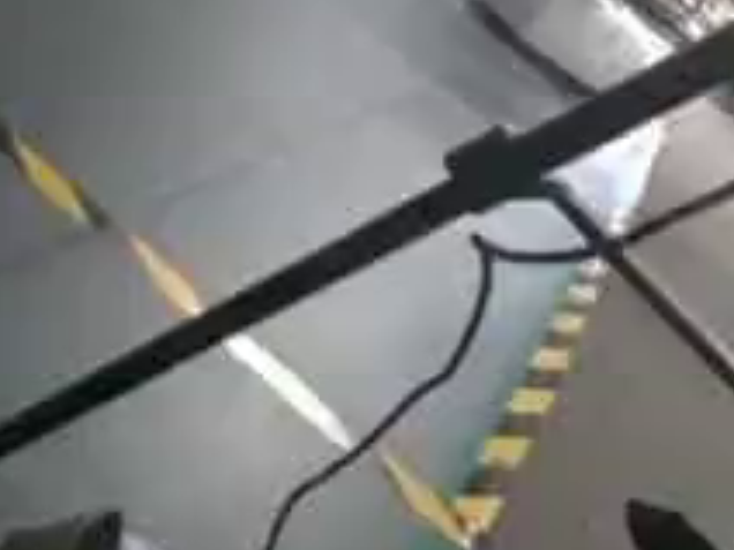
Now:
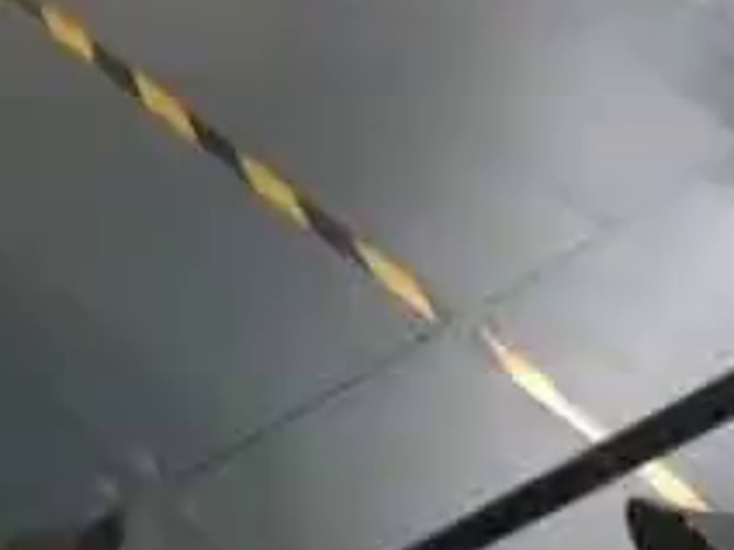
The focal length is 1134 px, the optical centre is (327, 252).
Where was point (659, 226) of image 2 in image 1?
[330, 153]
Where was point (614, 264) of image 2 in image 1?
[278, 184]
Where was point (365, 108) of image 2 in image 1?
[48, 9]
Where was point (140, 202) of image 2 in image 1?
out of view
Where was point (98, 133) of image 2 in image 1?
out of view
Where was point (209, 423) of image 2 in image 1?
out of view
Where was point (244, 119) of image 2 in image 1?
out of view
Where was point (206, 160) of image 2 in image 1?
out of view
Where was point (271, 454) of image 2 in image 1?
out of view
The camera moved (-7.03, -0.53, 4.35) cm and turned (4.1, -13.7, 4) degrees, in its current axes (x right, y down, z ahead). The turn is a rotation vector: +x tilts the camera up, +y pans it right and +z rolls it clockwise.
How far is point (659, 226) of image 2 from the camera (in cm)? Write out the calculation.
In image 1: (330, 153)
Lens distortion: small
With the camera's turn undone = (330, 153) rotated by (-4.1, 13.7, -4) degrees = (602, 223)
Disparity in x = 602 − 659 = -57 px
Pixels from centre = 602 − 327 = 275 px
Depth = (focal length × move right − pixels from centre × move ahead) ÷ disparity = (1134 × (-7.03) − 275 × 4.35) ÷ (-57) = (-7972.02 − 1196.25) ÷ (-57) = -9168.27 ÷ (-57) = 160.8 cm
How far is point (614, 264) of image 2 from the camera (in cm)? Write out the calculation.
In image 1: (278, 184)
Lens distortion: small
With the camera's turn undone = (278, 184) rotated by (-4.1, 13.7, -4) degrees = (550, 259)
Disparity in x = 550 − 614 = -64 px
Pixels from centre = 550 − 327 = 223 px
Depth = (focal length × move right − pixels from centre × move ahead) ÷ disparity = (1134 × (-7.03) − 223 × 4.35) ÷ (-64) = (-7972.02 − 970.05) ÷ (-64) = -8942.07 ÷ (-64) = 139.7 cm
